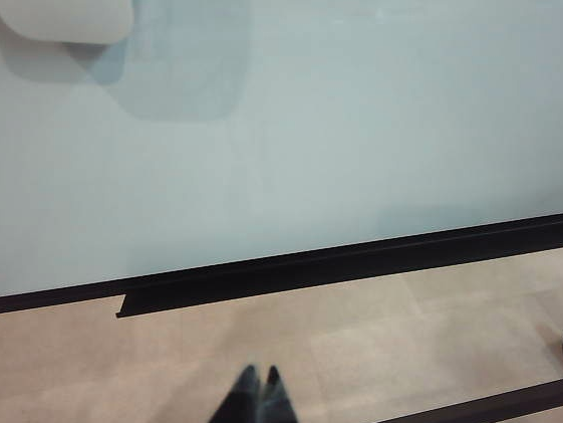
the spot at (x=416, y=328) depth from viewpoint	12.8in
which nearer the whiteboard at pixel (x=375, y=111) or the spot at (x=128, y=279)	the whiteboard at pixel (x=375, y=111)
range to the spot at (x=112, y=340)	13.3in
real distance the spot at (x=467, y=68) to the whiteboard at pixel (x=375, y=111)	2.7in
